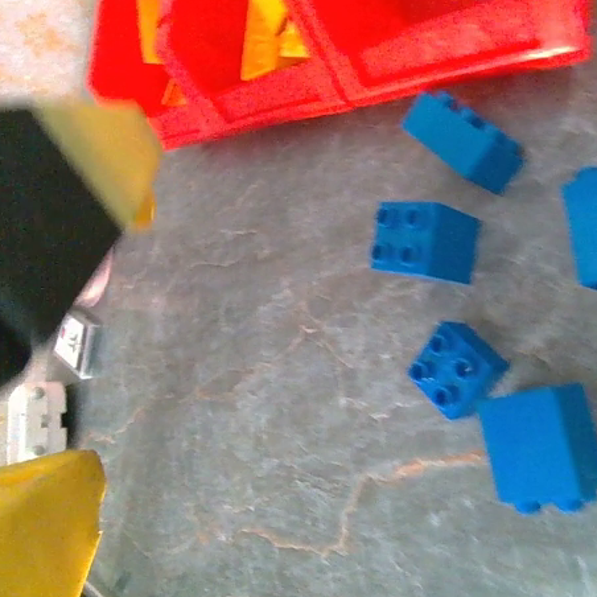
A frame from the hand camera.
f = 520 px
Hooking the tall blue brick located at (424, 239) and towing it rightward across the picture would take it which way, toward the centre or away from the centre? away from the centre
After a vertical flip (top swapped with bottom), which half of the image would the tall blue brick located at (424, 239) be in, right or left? right
